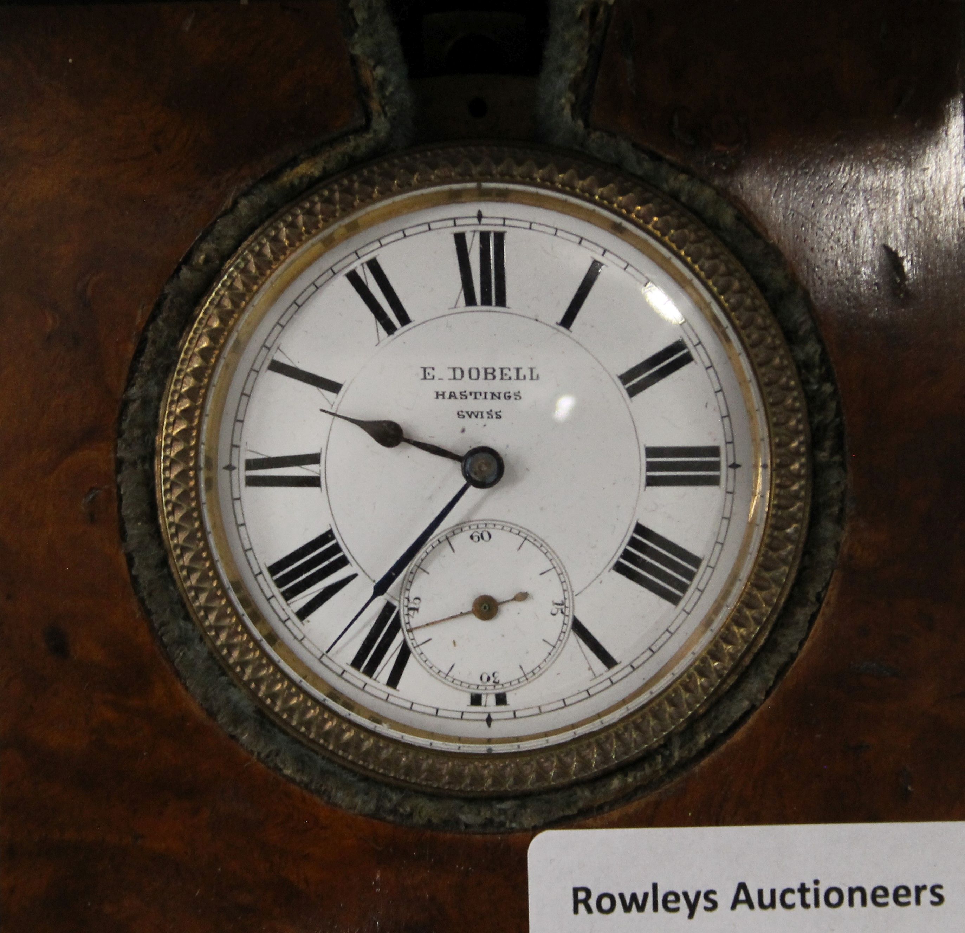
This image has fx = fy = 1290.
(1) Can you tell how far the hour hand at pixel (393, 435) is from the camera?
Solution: Roughly 13.5 centimeters from the viewpoint.
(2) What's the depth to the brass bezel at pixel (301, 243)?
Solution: The depth is 13.7 centimeters.
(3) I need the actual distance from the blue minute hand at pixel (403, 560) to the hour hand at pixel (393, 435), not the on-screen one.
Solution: Roughly 1.3 centimeters in a straight line.
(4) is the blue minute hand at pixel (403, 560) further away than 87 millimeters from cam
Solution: yes
